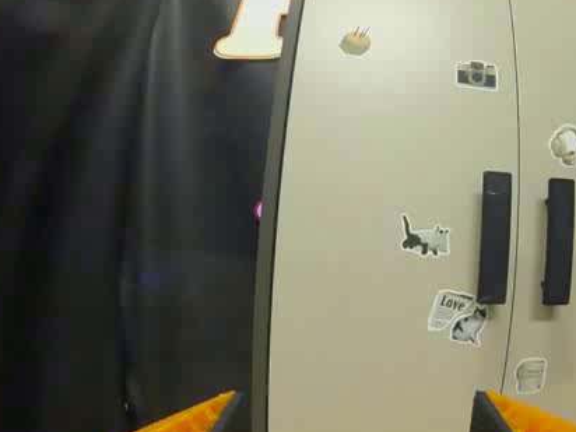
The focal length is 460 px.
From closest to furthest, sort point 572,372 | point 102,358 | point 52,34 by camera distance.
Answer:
1. point 572,372
2. point 52,34
3. point 102,358

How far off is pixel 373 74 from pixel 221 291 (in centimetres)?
60.9

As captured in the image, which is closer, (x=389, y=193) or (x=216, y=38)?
(x=389, y=193)

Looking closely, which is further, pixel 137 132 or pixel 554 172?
pixel 137 132

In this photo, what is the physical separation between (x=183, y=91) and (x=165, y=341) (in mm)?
604

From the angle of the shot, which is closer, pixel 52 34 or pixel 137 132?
pixel 52 34

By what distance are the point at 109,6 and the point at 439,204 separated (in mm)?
749

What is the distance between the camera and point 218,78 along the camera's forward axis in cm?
90.3

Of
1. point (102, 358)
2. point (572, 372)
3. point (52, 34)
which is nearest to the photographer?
point (572, 372)

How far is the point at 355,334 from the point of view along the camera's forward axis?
1.405ft

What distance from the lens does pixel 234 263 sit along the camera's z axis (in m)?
0.891

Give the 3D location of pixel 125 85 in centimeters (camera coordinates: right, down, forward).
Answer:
(-35.0, -30.1, 86.0)

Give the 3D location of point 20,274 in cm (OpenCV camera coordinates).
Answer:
(-42.9, 10.6, 61.4)

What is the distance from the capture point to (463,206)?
421mm

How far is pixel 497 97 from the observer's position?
0.422 m

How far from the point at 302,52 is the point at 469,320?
1.201 ft

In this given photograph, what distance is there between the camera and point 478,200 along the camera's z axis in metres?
0.419

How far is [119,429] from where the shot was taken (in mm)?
851

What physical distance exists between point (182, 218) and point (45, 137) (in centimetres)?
35.0

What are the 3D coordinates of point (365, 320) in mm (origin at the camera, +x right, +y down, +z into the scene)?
(75, 119, 428)

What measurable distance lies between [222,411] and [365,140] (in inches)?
14.01

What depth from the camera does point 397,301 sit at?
42.5 cm

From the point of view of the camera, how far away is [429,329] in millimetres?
420
